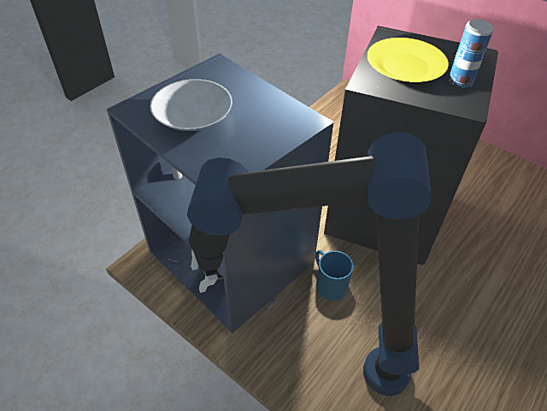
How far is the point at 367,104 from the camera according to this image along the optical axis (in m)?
1.048

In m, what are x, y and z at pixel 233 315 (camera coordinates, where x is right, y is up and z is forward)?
(-0.094, -0.260, 1.150)

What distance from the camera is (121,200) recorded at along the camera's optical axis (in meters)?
2.756

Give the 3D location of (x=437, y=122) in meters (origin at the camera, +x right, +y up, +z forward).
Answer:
(0.342, 0.172, 1.014)

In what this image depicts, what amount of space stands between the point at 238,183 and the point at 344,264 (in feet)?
2.095

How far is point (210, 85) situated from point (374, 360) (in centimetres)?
72.1

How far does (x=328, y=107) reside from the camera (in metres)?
1.813

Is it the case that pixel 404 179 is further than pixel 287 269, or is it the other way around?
pixel 287 269

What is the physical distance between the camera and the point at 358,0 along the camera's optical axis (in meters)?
1.694

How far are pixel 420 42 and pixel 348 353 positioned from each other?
0.756 metres

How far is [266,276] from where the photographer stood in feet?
3.810

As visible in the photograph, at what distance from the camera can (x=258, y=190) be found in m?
0.696

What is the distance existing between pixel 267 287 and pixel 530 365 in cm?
65.6

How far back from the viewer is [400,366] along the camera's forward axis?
1.005 m

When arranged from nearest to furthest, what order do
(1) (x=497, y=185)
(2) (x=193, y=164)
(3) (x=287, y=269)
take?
(2) (x=193, y=164)
(3) (x=287, y=269)
(1) (x=497, y=185)

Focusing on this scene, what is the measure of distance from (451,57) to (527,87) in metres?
0.520

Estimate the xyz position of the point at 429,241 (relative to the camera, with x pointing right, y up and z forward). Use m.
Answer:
(0.408, -0.093, 1.271)

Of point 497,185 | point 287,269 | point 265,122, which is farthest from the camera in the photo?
point 497,185

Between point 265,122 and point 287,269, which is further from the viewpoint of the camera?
point 287,269

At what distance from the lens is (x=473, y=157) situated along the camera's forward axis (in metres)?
1.645

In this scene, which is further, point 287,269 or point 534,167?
point 534,167

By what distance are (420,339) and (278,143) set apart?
63.4 centimetres

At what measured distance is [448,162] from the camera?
1073 mm
